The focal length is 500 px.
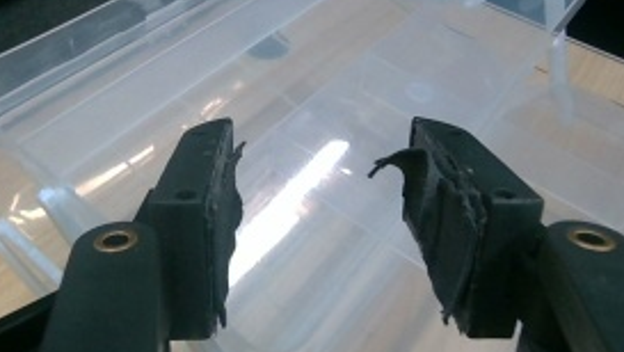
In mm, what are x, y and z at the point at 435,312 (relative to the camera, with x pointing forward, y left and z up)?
(349, -84, -94)

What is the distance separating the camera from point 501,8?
12.39 inches

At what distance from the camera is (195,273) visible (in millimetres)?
80

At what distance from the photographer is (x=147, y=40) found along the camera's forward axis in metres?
0.225

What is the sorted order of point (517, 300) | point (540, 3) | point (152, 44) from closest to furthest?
1. point (517, 300)
2. point (152, 44)
3. point (540, 3)

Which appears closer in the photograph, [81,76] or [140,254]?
[140,254]

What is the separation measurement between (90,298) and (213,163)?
3.6 cm

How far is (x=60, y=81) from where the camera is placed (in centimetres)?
20.0

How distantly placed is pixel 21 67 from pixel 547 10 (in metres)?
0.283

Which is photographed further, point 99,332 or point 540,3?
point 540,3

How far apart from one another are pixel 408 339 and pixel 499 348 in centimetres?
6.1

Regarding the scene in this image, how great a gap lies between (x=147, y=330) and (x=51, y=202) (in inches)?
4.15

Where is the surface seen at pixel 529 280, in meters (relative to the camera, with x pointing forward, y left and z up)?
(0.080, -0.034, -0.016)

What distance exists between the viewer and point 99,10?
20.4 centimetres

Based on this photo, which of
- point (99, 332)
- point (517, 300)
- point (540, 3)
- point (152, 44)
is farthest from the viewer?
point (540, 3)

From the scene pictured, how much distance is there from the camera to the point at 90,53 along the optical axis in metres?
0.206

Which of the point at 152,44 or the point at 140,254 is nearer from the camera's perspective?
the point at 140,254

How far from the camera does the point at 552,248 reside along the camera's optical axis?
0.073 metres

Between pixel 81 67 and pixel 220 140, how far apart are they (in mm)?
138

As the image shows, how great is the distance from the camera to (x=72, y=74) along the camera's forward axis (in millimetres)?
202

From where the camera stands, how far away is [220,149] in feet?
0.316

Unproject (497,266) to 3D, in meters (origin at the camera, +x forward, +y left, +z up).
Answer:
(0.083, -0.030, -0.015)
